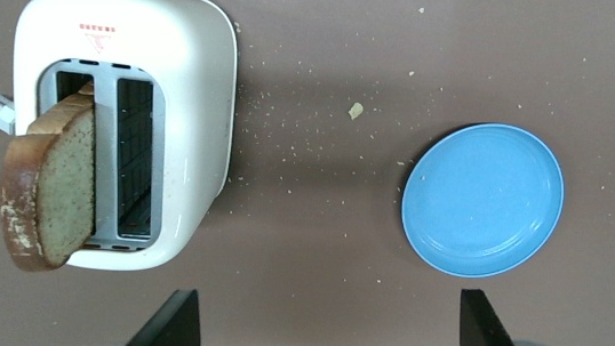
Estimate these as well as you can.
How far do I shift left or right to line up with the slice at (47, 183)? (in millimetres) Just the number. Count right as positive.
-183
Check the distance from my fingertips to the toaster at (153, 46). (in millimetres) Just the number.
234
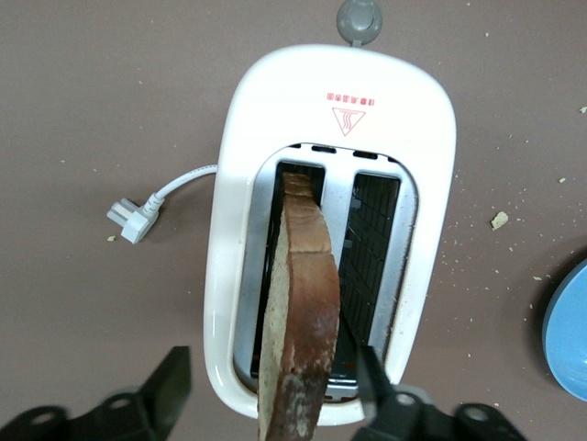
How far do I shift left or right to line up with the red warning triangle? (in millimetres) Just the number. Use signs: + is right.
35
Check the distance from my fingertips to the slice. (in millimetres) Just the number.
52
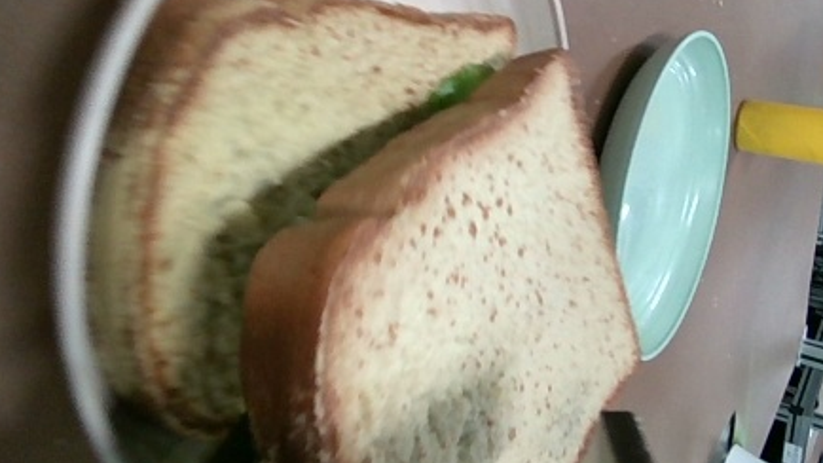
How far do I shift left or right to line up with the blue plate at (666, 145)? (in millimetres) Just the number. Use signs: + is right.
128
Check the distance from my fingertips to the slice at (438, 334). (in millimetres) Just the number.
34
